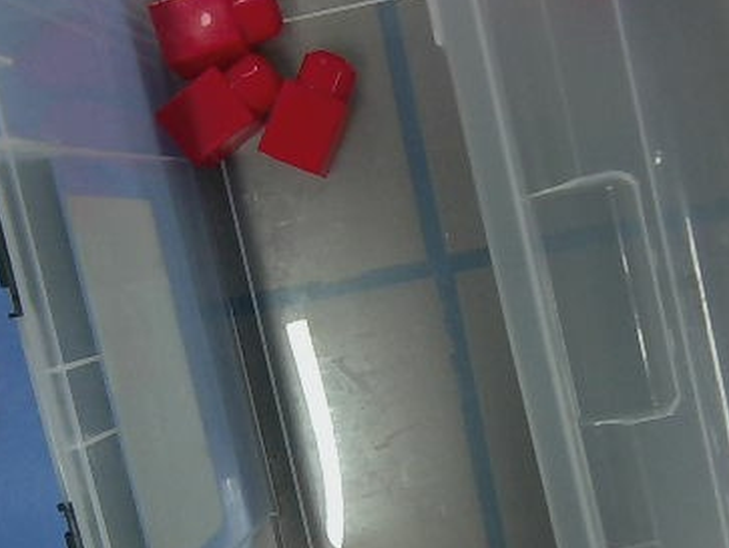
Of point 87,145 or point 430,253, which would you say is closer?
point 87,145

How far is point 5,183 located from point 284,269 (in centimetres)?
18.1

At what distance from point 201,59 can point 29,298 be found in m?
0.172

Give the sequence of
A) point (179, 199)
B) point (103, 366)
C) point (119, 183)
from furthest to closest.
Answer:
point (179, 199)
point (119, 183)
point (103, 366)

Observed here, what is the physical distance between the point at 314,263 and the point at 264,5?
12.7 cm

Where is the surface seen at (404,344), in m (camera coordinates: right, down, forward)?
(0.021, 0.036, 0.481)

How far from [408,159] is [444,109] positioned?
0.101 ft

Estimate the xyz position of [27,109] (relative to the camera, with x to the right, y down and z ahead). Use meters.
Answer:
(-0.117, -0.057, 0.338)

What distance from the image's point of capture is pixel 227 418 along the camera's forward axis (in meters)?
0.457

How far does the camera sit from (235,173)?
48.2 centimetres

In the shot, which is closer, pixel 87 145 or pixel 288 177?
pixel 87 145

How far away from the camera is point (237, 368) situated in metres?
0.484

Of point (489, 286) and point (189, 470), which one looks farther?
point (489, 286)

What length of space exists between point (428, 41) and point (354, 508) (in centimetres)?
24.4

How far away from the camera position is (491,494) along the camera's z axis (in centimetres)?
48.0

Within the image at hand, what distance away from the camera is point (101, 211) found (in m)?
0.373

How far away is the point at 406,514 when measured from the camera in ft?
1.588

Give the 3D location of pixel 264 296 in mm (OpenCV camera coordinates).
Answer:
(-51, 12, 485)

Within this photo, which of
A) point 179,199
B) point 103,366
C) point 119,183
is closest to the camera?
point 103,366

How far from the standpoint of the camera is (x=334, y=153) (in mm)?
472

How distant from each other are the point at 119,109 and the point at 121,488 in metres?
0.166

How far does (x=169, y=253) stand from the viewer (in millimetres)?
429

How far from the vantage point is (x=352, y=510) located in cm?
48.6
